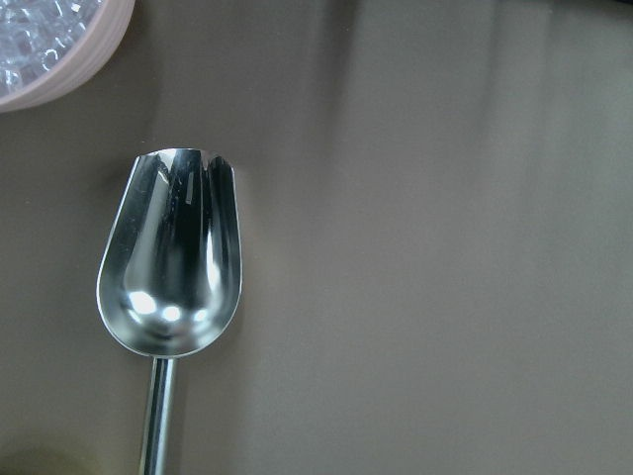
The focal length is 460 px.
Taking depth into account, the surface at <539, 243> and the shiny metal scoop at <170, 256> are twenty-seven centimetres apart.
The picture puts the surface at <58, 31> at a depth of twenty-seven centimetres.
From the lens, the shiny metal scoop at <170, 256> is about thirty-two centimetres away.
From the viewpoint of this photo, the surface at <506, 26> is thirty-three centimetres away.
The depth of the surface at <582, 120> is thirty-three centimetres.
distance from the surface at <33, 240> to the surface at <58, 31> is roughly sixteen centimetres
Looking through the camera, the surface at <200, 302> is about thirty-two centimetres away.
